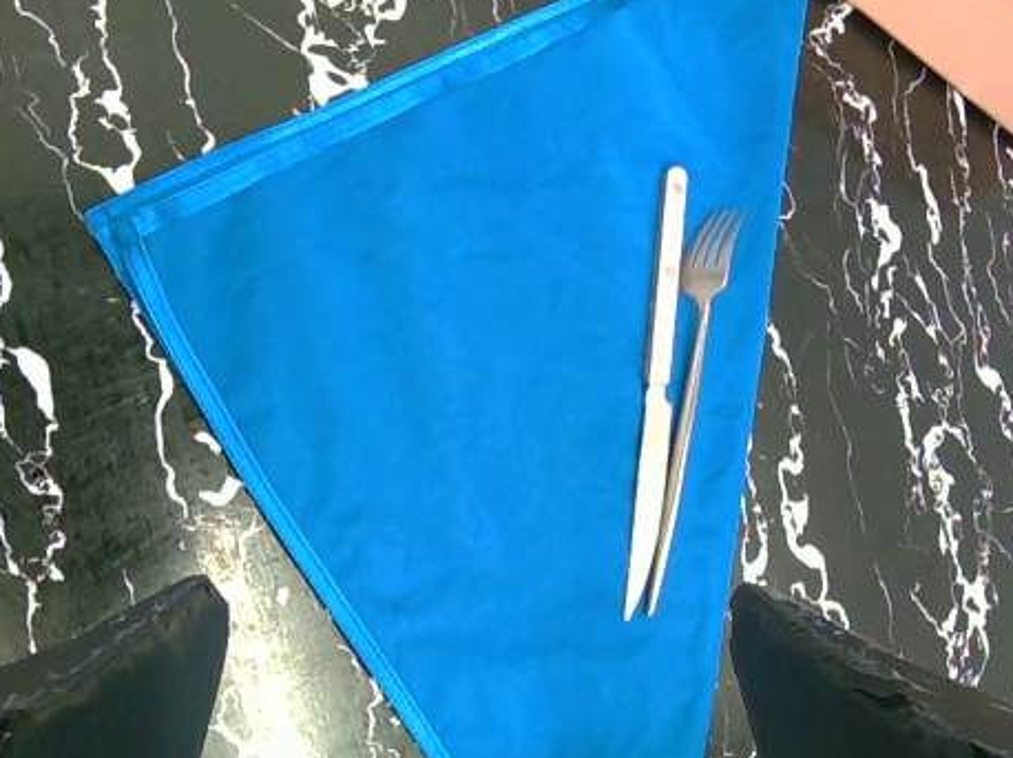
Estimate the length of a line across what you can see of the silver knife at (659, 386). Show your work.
Real span ≈ 22.8 cm
Edge pixels: (640, 601), (679, 167)
Apparent span = √((679 − 640)² + (601 − 167)²) = 436 px
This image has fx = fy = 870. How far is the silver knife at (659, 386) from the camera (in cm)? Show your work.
Depth = focal length × real span / apparent span = 870 × 22.8 / 436 = 45.5 cm
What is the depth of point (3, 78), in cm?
30.6
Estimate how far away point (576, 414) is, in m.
0.42
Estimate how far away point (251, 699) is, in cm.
34.4
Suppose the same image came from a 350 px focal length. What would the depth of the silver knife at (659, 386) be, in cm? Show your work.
Depth = focal length × real span / apparent span = 350 × 22.8 / 436 = 18.3 cm
